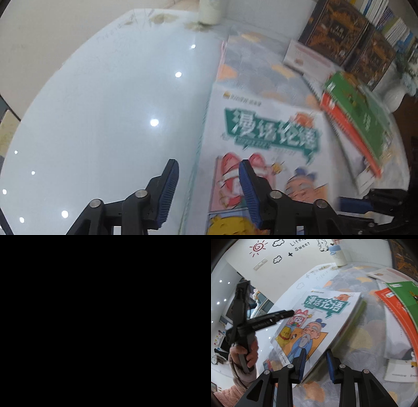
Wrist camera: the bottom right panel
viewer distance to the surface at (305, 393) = 12 cm.
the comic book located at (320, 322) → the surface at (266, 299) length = 153 cm.
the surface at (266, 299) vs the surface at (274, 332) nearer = The surface at (274, 332).
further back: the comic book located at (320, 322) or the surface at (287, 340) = The surface at (287, 340).
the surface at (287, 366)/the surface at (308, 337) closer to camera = The surface at (287, 366).
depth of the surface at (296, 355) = 15 cm.
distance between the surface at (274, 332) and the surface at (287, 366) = 25 cm.
